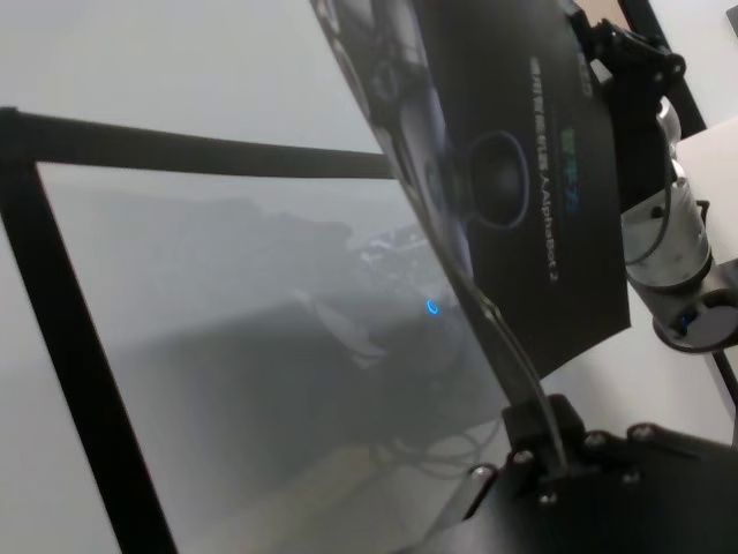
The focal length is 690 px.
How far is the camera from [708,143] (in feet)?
3.575

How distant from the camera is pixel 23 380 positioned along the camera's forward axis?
0.592ft
